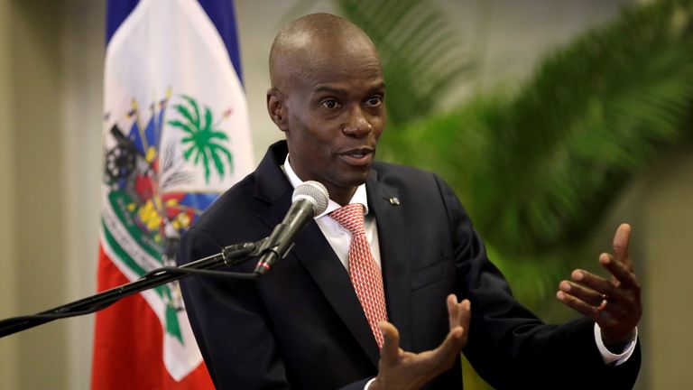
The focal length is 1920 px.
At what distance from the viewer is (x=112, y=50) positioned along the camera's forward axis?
801 centimetres

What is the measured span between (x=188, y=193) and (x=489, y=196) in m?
2.66

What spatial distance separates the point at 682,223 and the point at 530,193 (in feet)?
3.41

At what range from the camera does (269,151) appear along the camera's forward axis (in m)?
5.34

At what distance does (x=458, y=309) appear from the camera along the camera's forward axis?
3.96 metres

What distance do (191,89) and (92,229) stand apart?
345cm

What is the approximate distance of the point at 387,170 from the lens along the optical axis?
563 centimetres

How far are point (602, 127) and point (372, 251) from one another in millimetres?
4974

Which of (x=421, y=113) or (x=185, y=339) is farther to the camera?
(x=421, y=113)

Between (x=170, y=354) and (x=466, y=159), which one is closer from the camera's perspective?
(x=170, y=354)

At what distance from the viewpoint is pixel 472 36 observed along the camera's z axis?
11.5 m

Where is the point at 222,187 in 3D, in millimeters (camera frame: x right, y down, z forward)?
(-504, -31, 7781)

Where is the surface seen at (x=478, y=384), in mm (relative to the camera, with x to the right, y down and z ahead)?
(650, 930, 9430)

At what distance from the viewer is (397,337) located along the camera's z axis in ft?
12.8

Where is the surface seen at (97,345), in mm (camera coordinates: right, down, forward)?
(-1058, 637, 8125)

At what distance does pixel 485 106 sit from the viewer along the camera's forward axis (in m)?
10.1

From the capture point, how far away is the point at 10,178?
982 cm

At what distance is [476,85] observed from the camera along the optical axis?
11.4m

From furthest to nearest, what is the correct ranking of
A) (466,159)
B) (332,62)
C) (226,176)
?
(466,159) > (226,176) > (332,62)

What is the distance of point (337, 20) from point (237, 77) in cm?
297

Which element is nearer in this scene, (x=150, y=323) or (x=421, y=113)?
(x=150, y=323)

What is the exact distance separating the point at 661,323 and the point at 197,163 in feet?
13.1

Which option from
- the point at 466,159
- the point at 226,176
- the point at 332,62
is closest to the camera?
the point at 332,62
